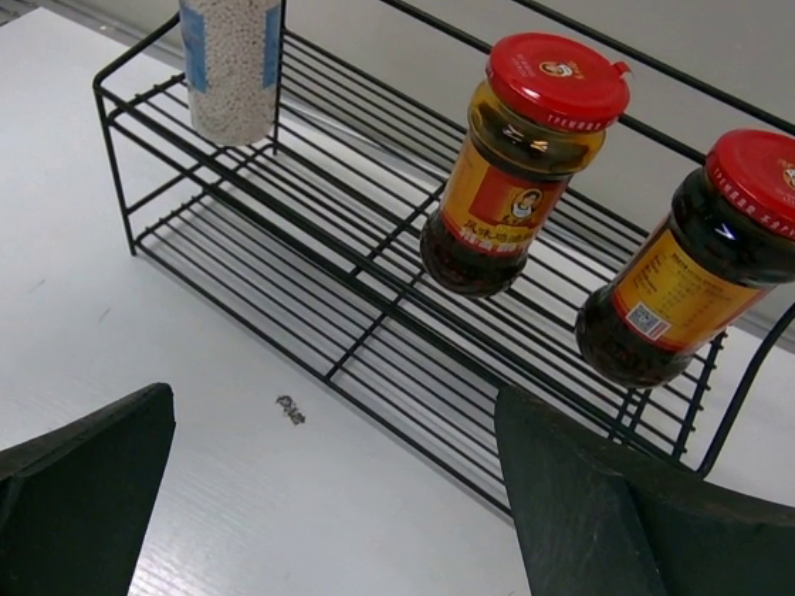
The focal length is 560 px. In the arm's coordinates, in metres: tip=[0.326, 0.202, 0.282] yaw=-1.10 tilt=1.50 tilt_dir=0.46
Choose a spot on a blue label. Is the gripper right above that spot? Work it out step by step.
Blue label: at (190, 19)
Spot straight below the gripper: (292, 593)
Error right in the picture ≈ -0.085 m
Error up in the picture ≈ 0.259 m
Picture right, in the arm's axes = (cos(yaw), sin(yaw)) = (cos(-1.10), sin(-1.10)) = (0.454, -0.891)
Picture up, in the arm's axes = (-sin(yaw), cos(yaw)) = (0.891, 0.454)
Move = error right * picture right + error up * picture up = -0.085 * (0.454, -0.891) + 0.259 * (0.891, 0.454) = (0.192, 0.193) m
Goal = tip + move = (0.326, 0.202) + (0.192, 0.193) = (0.518, 0.395) m
Length of the move = sqrt(0.192^2 + 0.193^2) = 0.272 m
Lined up (within 0.02 m)? 0.272 >= 0.02, so no
